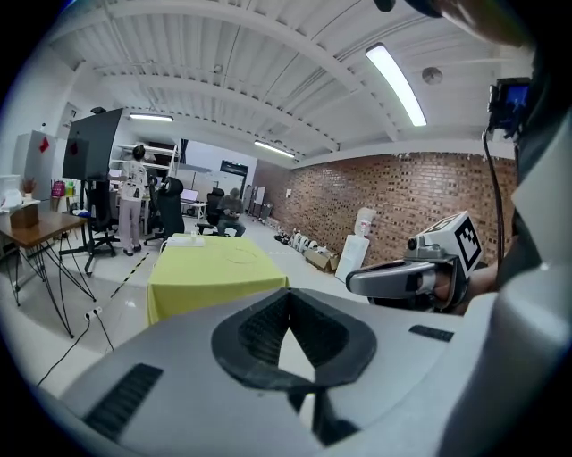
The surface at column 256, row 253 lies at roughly 0.87 m from the camera.
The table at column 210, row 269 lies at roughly 0.55 m from the camera.
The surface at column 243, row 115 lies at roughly 2.56 m from the camera.
